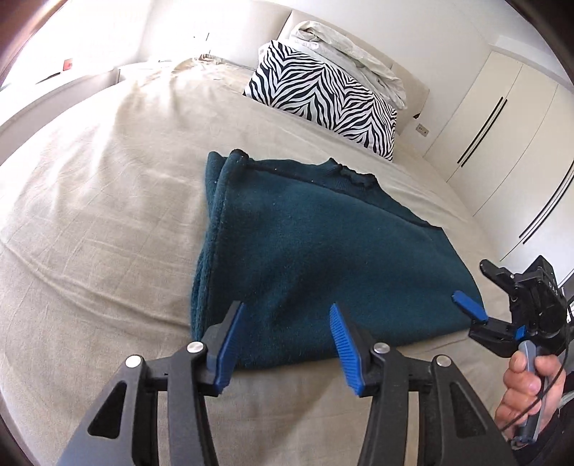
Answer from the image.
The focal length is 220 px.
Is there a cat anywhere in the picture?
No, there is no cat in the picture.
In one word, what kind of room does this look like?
Bedroom
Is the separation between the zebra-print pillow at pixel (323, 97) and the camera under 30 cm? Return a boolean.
false
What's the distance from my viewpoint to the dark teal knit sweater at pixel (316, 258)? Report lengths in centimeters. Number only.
21.5
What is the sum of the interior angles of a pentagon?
The interior angles of a pentagon add up to 540 degrees.
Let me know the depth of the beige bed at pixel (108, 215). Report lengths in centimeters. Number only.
14.3
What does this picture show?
It shows a dark teal garment lying partly folded on a beige bed, with black and blue gripper fingers in front of it and a zebra-print pillow behind.
